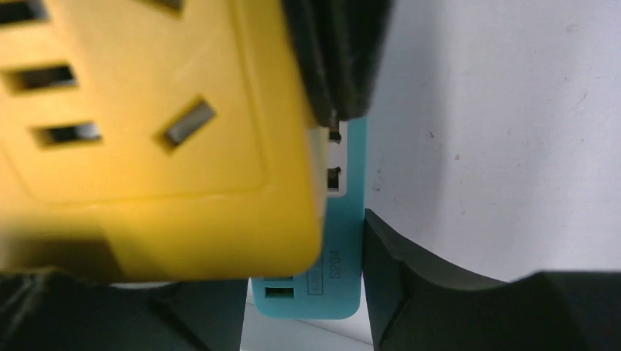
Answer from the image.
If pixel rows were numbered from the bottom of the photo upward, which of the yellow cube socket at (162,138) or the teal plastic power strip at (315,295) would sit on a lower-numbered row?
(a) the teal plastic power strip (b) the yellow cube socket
a
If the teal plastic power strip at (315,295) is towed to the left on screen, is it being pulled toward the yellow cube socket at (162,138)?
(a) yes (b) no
a
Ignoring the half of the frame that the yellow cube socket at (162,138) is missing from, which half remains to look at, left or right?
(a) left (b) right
a
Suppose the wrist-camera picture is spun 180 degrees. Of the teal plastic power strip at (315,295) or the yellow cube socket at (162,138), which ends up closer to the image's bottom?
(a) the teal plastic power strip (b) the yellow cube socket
b
